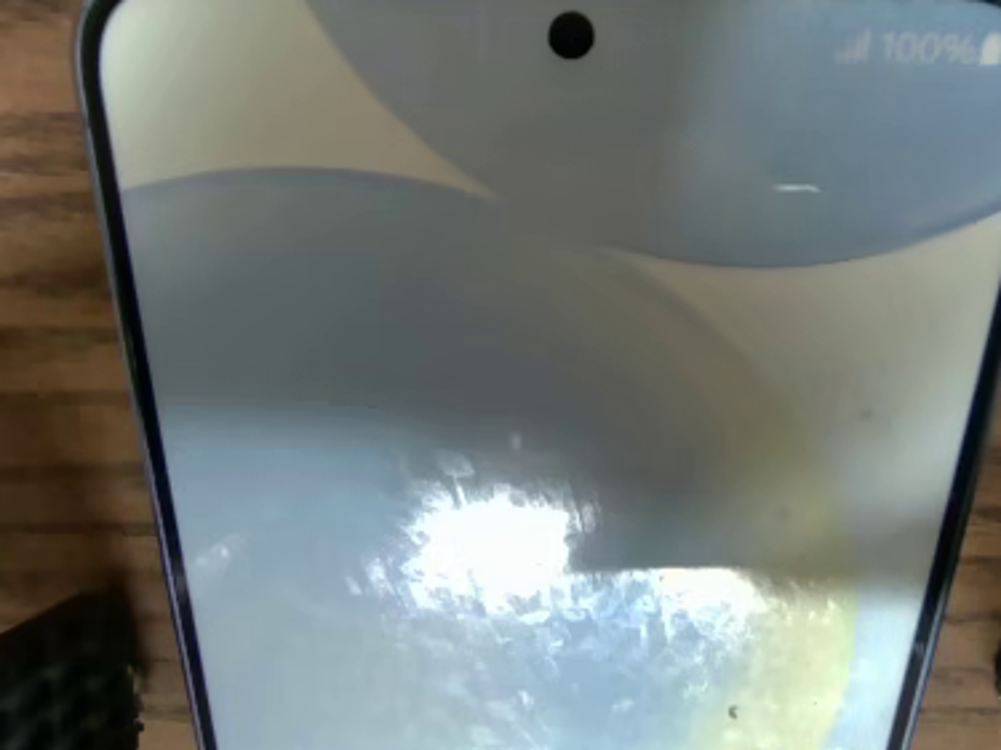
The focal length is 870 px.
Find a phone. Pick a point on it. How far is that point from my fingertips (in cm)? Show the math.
Where the fingertips would meet: at (543, 639), depth ≈ 9.5 cm
Phone: at (577, 220), depth ≈ 7.7 cm
Forward = object depth − fingertip depth = 7.7 − 9.5 = -1.8 cm
Right of the fingertips ≈ 0.3 cm
Down from the fingertips ≈ -4.4 cm
Total distance = √(forward² + right² + down²) = √((-1.8)² + 0.3² + (-4.4)²) = 4.8 cm
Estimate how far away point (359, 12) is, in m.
0.070
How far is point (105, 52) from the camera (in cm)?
7.1
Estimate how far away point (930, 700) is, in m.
0.100
